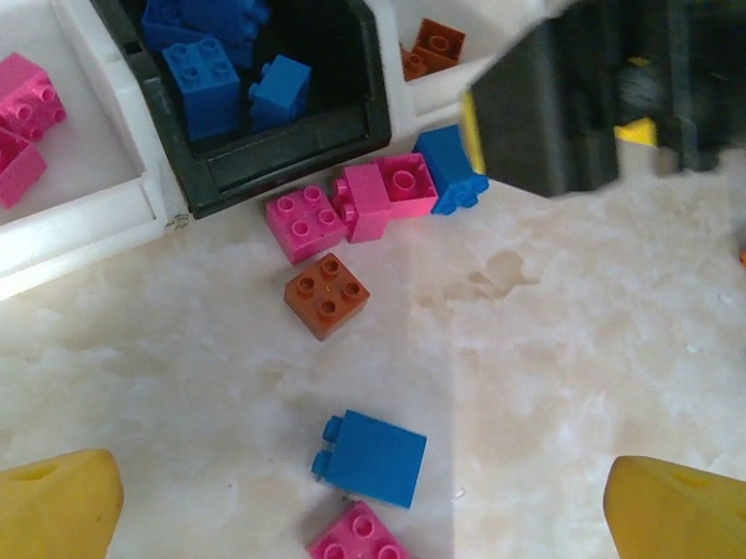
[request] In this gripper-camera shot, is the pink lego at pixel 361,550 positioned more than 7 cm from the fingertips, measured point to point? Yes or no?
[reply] yes
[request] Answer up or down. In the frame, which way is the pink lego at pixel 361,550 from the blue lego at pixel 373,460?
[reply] down
